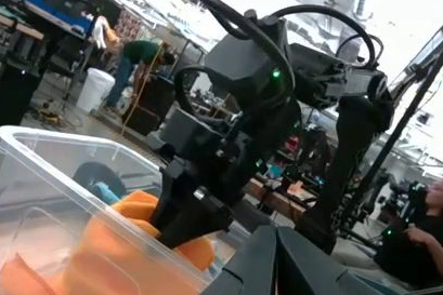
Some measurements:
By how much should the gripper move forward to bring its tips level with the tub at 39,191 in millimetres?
189 mm.
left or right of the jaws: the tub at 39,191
Left.
